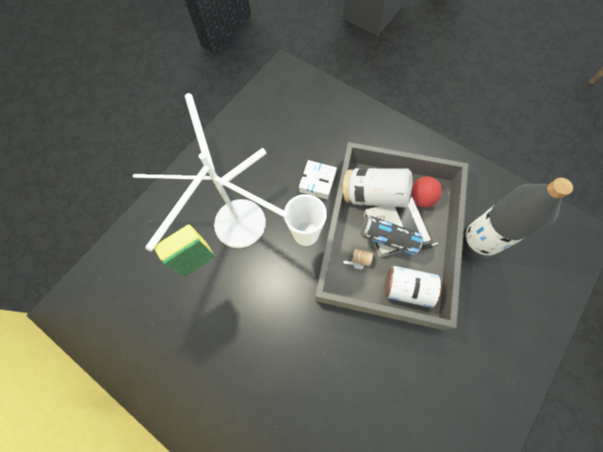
Prompt: From this vantage point, how far off is the box @ (x=317, y=180)? Tell me briefly.
Response: Approximately 89.2 centimetres.

Prompt: Range to the cylinder @ (x=362, y=257)? Tell me briefly.
Response: Close to 81.1 centimetres.

Prompt: what is distance of the can @ (x=391, y=234) to the camera
Tell me briefly.
Response: Looks like 75.8 centimetres.

Prompt: How far is the sponge @ (x=184, y=251) from me, looking through this camera? Tell me briefly.
Response: About 51.0 centimetres.

